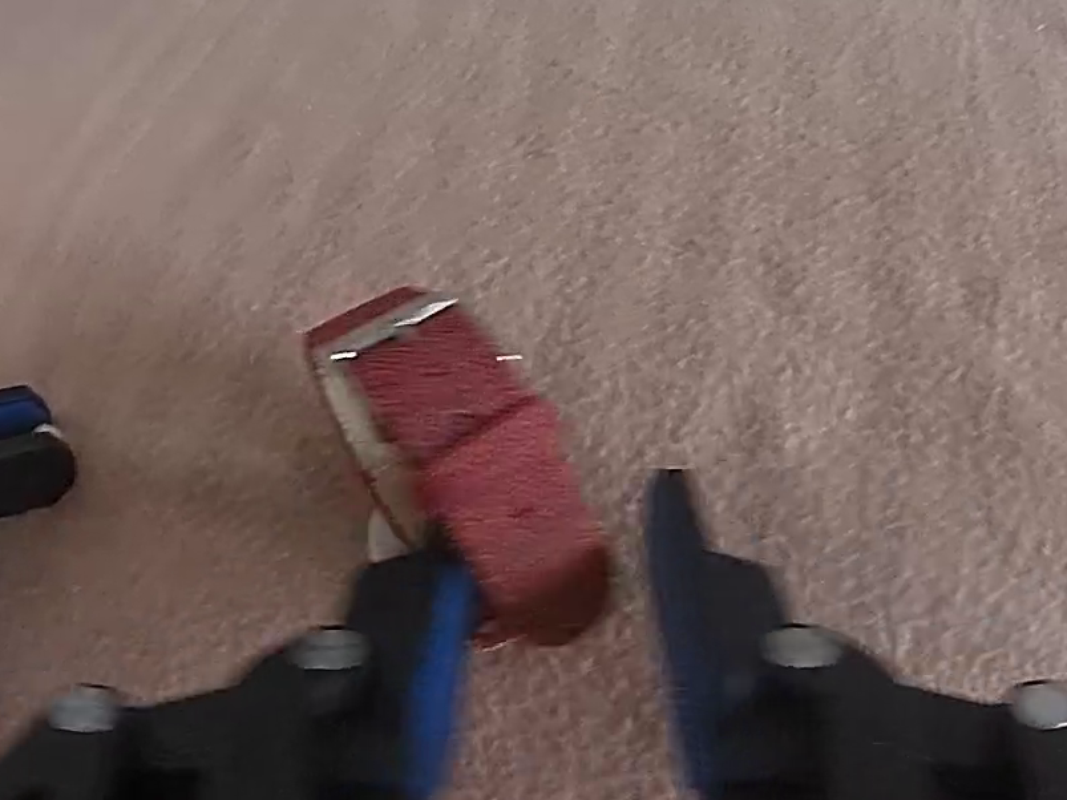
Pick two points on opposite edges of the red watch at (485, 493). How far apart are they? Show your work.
Actual size ≈ 5.6 cm
Endpoints: (383, 295), (563, 642)
Apparent size = sqrt((563 - 383)^2 + (642 - 295)^2) = 391 px
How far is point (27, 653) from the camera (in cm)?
12.9
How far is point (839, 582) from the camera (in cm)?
12.9
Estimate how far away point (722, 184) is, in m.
0.183
